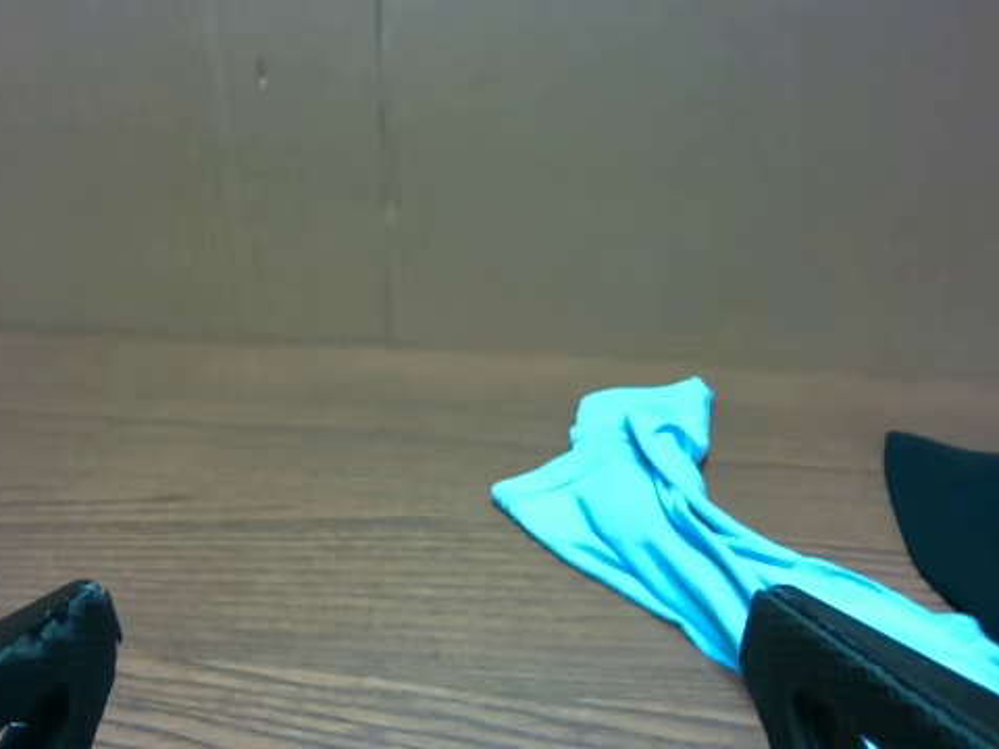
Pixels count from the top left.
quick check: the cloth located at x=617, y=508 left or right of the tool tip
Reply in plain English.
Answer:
Right, that's it.
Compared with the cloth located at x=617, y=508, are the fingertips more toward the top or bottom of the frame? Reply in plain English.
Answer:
The fingertips are closer to the bottom edge than the cloth located at x=617, y=508.
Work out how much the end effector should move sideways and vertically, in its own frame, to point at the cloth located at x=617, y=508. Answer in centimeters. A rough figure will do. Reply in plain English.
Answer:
It's 11 cm to the right and 16 cm down in the gripper's frame.
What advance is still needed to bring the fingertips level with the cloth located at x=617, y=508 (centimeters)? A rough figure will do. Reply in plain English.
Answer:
25 cm more.
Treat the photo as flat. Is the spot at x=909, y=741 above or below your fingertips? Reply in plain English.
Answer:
The spot at x=909, y=741 appears below the fingertips in the photo.
